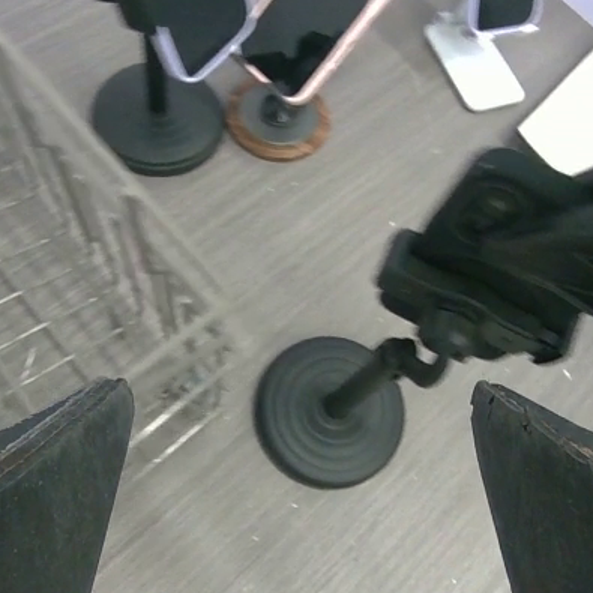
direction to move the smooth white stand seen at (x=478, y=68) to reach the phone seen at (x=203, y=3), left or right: left
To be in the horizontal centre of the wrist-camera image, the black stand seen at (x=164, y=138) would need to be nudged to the right.
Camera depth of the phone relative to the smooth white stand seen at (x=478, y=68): closer.
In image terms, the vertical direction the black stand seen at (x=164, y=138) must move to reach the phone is up.
